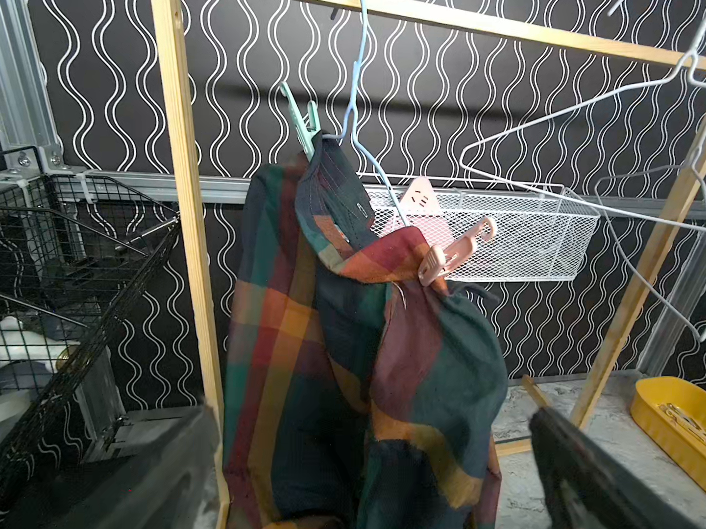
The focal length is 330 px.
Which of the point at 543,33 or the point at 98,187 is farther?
the point at 98,187

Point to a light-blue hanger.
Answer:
(354, 91)

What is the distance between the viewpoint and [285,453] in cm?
47.2

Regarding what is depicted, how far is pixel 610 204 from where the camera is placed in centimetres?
58.8

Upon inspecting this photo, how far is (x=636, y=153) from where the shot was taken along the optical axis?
57.8cm

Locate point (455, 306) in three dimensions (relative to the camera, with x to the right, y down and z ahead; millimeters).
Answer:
(70, 26, 221)

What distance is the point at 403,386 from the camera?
0.23 meters

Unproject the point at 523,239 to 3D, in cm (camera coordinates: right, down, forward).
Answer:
(24.5, -3.5, 45.4)

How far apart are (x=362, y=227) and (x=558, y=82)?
44.5cm

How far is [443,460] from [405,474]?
0.145 feet

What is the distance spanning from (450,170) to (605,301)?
1.677ft

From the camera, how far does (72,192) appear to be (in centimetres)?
44.4

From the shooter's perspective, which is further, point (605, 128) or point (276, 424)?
point (605, 128)

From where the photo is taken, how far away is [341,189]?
0.33 meters

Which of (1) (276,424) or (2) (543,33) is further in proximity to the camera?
(1) (276,424)

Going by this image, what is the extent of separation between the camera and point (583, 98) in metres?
0.52

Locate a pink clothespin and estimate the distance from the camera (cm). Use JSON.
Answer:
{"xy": [456, 253], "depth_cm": 21.2}

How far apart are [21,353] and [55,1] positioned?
14.63 inches

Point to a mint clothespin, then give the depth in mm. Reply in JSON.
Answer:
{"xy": [300, 124], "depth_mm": 320}

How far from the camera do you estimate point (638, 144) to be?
22.49 inches
